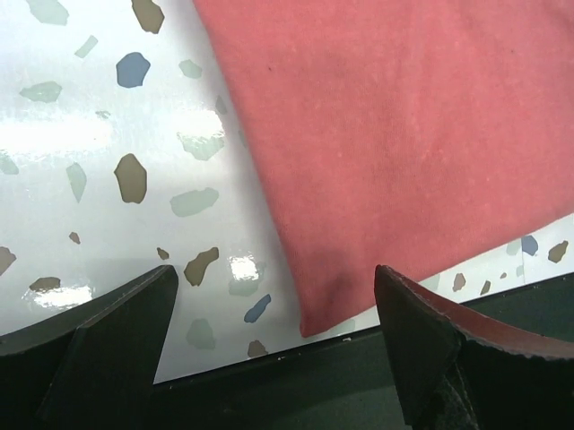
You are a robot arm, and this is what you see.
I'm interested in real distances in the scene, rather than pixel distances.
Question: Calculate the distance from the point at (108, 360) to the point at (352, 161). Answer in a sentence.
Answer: That's roughly 12 centimetres.

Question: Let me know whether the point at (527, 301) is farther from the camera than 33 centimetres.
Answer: No

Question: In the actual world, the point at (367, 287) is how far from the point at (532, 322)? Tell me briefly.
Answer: 13 centimetres or so.

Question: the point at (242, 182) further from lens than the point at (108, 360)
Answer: Yes

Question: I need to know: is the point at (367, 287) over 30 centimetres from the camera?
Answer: No

